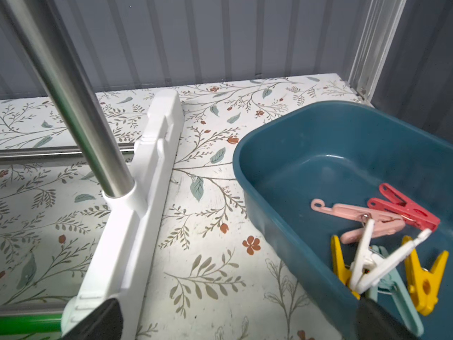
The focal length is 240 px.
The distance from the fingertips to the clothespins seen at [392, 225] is 17.0cm.
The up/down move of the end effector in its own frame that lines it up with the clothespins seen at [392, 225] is 3.8cm down.
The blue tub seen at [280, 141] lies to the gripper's right.
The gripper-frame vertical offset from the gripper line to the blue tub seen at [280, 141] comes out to 1.0cm up.
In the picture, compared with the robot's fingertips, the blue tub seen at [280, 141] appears higher.
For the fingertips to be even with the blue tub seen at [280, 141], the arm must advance 17.0cm.
